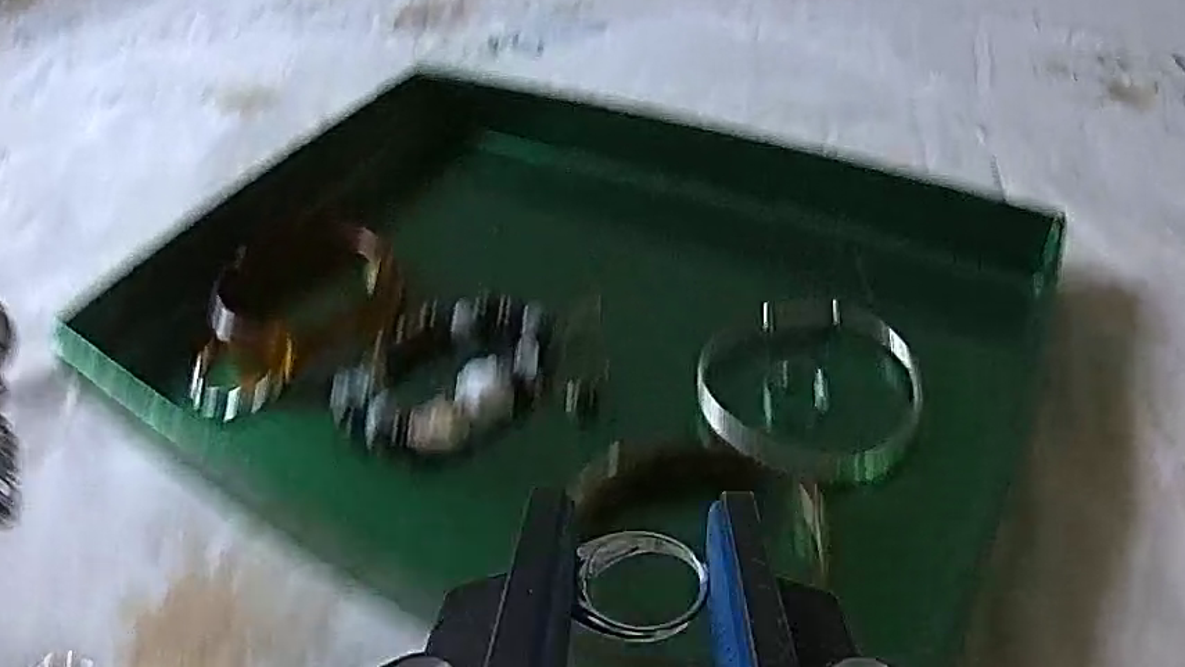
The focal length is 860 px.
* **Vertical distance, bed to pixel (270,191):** 0.9 in.
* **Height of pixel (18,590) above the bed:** 0.0 in.
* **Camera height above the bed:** 7.4 in.
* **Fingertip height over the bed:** 3.1 in.
